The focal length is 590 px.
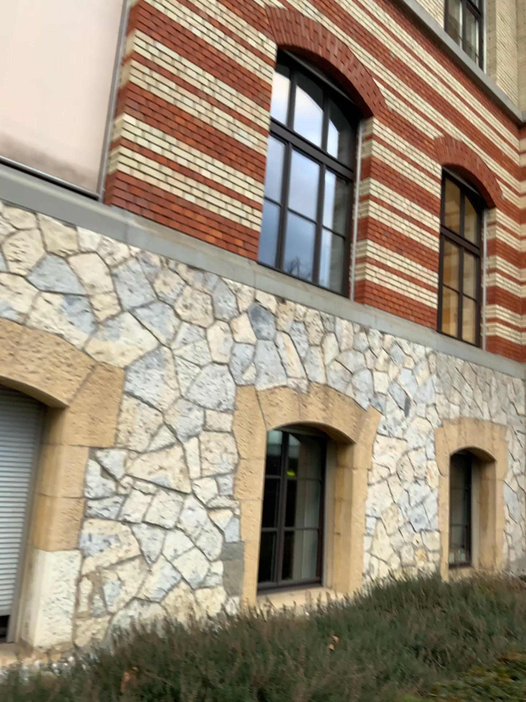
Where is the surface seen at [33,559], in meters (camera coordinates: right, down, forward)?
(-1.52, 1.43, 3.88)

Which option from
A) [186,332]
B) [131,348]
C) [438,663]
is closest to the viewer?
[438,663]

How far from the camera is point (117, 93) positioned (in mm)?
4805

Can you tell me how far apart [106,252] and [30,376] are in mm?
1073

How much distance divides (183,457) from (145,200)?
212cm

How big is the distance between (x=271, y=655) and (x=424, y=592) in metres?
1.98

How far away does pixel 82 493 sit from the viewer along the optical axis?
4.11m

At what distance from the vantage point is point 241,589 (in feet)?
16.0

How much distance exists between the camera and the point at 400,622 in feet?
12.6

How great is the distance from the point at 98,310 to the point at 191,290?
88 centimetres

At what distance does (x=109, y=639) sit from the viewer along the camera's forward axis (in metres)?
3.17

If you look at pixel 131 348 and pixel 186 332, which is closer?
pixel 131 348

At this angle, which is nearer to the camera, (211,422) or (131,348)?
(131,348)

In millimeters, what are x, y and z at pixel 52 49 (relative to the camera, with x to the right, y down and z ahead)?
(-1621, -2268, 4527)

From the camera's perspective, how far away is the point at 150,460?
4.53m

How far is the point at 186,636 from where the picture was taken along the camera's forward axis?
3.22 meters

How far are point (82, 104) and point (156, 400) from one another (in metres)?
2.42

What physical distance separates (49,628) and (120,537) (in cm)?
72

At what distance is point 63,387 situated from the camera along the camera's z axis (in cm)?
407

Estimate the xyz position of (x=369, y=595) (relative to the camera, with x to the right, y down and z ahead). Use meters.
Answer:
(0.80, 1.87, 4.35)

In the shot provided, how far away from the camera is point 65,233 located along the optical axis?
4168 mm

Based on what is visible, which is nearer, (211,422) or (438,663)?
(438,663)

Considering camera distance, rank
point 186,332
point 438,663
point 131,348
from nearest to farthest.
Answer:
point 438,663 → point 131,348 → point 186,332
